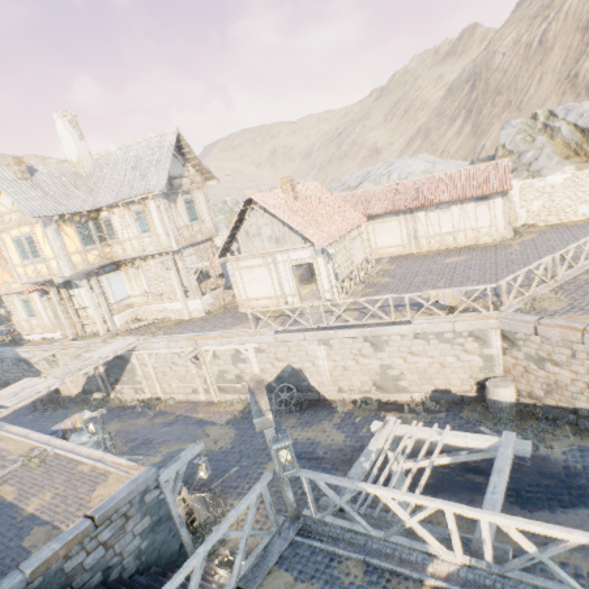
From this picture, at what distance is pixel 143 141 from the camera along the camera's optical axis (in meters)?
24.0

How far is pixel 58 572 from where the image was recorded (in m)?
8.70

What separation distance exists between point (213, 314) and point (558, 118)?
28.8m

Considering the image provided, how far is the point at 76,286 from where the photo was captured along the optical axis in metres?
25.7

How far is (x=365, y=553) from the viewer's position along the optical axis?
6.51m

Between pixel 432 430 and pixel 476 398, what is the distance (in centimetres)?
692

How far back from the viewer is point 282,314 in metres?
20.9

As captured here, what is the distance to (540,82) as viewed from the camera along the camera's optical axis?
53942 millimetres

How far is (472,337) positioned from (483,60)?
262ft

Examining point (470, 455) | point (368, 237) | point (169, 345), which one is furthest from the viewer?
point (368, 237)

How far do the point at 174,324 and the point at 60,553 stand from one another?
1587 centimetres

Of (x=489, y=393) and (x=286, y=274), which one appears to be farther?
(x=286, y=274)

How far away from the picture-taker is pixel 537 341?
13.0 metres

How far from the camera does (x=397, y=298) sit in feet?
62.0

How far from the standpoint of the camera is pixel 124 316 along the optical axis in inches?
1011

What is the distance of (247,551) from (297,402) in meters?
7.77

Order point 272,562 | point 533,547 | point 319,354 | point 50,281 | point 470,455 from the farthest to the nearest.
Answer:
1. point 50,281
2. point 319,354
3. point 470,455
4. point 272,562
5. point 533,547

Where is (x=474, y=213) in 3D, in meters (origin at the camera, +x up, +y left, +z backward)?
(4.91, -11.05, -24.98)

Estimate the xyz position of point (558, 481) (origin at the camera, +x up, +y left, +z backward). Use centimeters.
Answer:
(-514, -726, -1077)

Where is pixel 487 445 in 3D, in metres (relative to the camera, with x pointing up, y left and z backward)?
(-3.30, -4.22, -8.67)

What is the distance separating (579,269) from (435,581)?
15559mm

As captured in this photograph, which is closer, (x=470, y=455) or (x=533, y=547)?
(x=533, y=547)

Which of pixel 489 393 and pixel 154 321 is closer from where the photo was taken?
pixel 489 393
